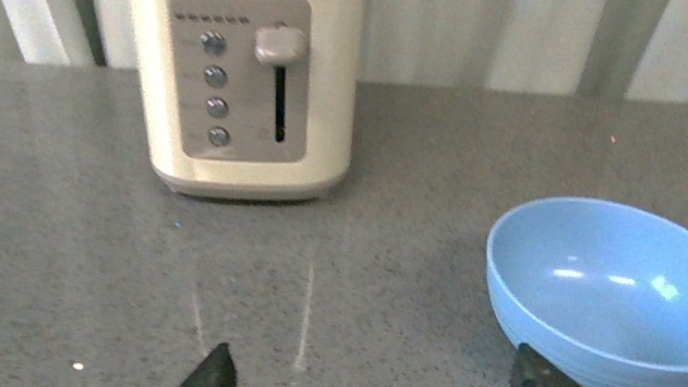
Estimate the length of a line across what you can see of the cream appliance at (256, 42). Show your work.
Physical size ≈ 14.0 cm
Endpoints: (137, 42), (358, 42)
Apparent size = 358 − 137 = 221 px
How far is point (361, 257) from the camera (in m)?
0.40
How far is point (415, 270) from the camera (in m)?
0.39
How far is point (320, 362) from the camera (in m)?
0.32
